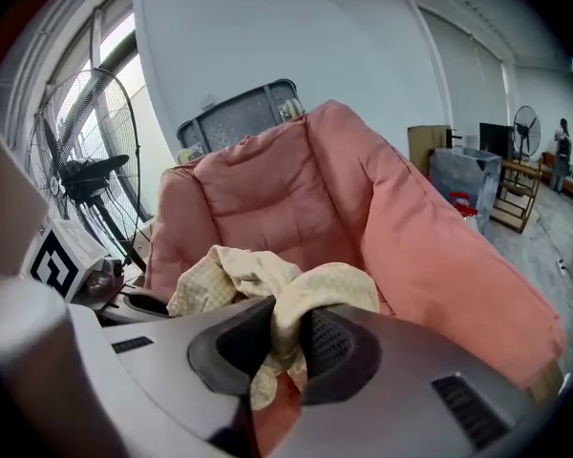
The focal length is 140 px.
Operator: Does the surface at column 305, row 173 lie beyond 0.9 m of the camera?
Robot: no
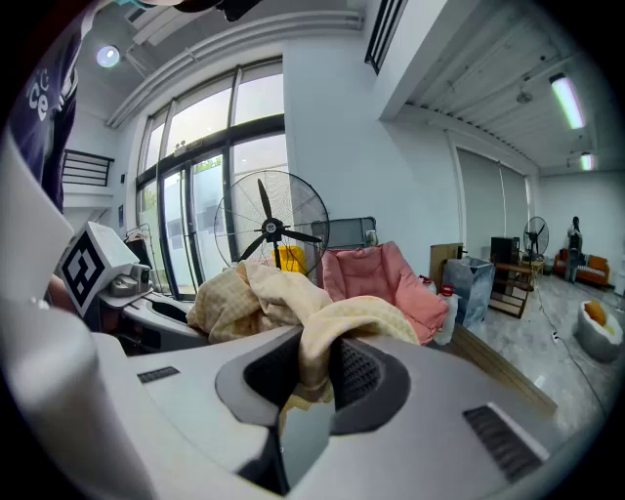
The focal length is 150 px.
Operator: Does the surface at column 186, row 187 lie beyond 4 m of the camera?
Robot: no
